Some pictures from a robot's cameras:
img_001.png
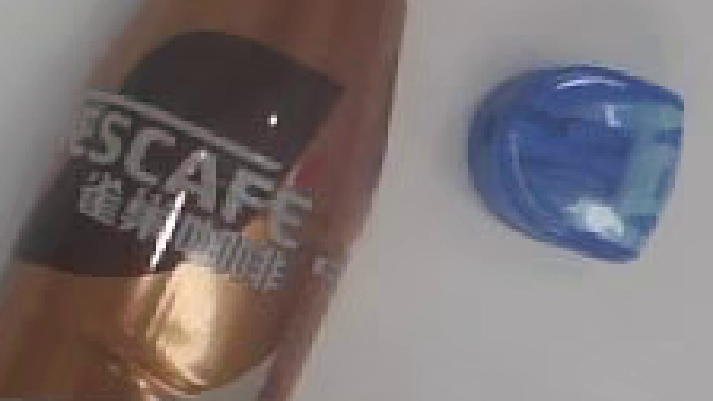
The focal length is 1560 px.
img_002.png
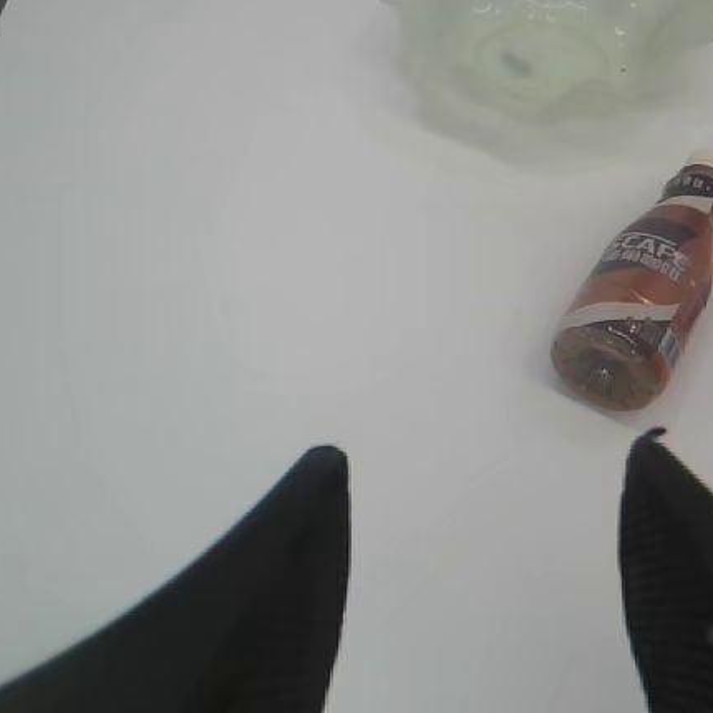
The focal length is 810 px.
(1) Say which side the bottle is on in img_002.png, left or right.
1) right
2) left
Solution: 1) right
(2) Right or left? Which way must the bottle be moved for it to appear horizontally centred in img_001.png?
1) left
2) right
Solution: 2) right
